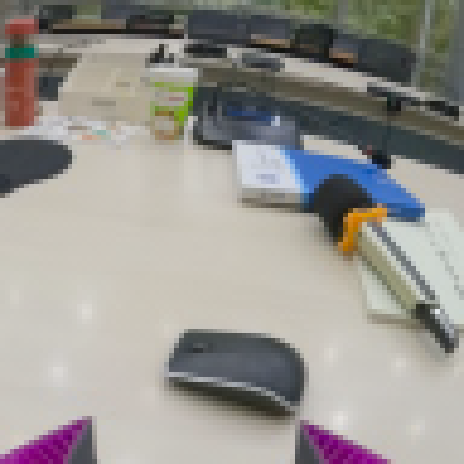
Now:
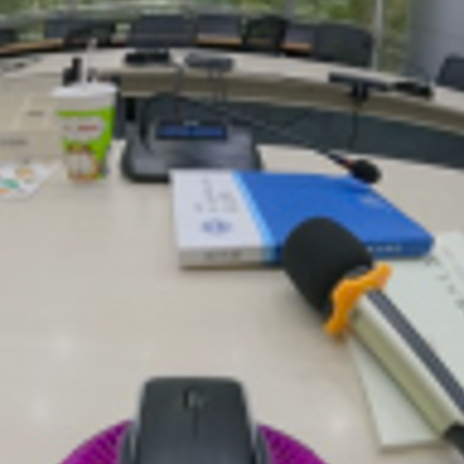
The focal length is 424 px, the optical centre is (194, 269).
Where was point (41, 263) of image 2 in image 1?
[137, 187]
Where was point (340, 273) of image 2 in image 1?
[351, 205]
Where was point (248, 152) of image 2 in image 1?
[293, 135]
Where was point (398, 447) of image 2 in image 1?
[380, 316]
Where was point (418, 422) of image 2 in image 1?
[396, 305]
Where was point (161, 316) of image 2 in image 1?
[227, 226]
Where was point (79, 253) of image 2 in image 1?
[166, 184]
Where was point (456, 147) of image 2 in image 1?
out of view
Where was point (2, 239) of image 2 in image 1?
[103, 169]
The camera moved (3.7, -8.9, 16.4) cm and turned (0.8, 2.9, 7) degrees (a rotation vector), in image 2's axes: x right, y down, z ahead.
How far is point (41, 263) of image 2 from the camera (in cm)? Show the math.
In image 1: (137, 187)
Lens distortion: too large to triangulate
Depth by eye ≈ 42.1 cm
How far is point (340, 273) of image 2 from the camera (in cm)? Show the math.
In image 1: (351, 205)
Lens distortion: too large to triangulate
Depth by eye ≈ 32.7 cm
